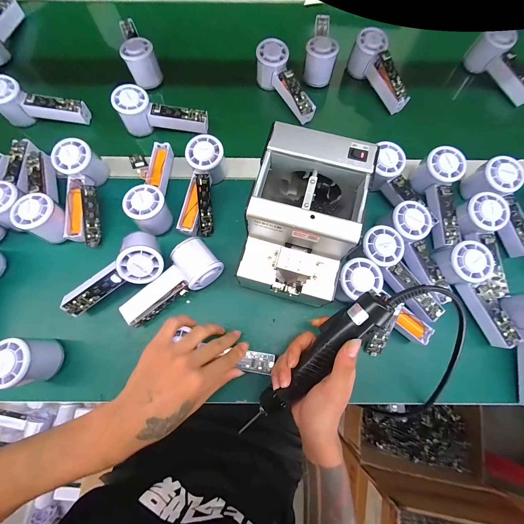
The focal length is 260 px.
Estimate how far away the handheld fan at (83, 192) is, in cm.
41.6
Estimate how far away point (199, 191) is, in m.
0.380
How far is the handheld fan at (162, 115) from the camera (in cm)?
44.9
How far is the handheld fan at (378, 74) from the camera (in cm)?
48.1
